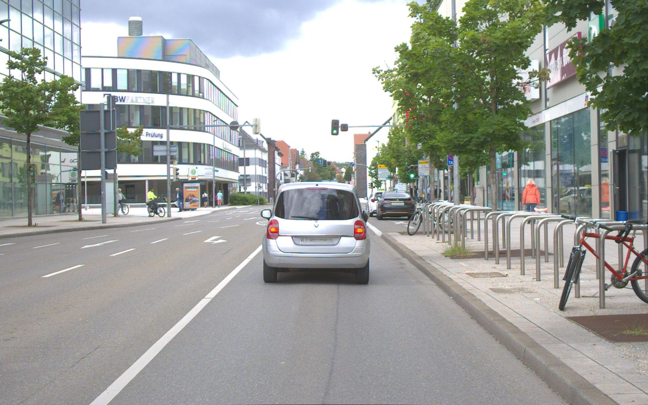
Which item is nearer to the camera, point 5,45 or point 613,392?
point 613,392

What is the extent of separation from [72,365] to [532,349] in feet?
13.3

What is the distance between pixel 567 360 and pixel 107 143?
4701 centimetres

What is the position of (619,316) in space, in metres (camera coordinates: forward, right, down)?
(12.51, 3.21, 1.27)

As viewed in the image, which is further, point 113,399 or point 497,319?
point 497,319

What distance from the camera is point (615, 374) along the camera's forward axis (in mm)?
8882

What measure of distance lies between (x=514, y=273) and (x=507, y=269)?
87cm

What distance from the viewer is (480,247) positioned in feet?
87.0

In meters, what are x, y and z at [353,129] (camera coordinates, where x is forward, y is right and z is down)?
(76.42, 2.09, -4.52)

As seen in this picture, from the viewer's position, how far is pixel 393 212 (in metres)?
55.4

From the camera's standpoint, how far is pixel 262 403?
827 centimetres

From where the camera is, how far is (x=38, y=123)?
162ft

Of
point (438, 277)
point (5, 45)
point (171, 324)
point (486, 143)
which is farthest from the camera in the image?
point (5, 45)

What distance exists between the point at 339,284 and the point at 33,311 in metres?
5.39

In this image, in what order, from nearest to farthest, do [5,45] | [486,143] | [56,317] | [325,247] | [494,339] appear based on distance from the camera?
[494,339] < [56,317] < [325,247] < [486,143] < [5,45]

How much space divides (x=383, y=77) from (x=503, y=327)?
74.7 feet

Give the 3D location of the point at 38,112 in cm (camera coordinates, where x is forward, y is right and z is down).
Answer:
(4941, -1210, -365)

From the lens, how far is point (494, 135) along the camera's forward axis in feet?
72.2

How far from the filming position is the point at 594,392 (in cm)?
816

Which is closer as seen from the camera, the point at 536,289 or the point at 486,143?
the point at 536,289

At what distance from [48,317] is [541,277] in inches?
303

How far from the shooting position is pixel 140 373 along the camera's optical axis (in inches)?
371

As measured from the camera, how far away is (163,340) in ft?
37.9
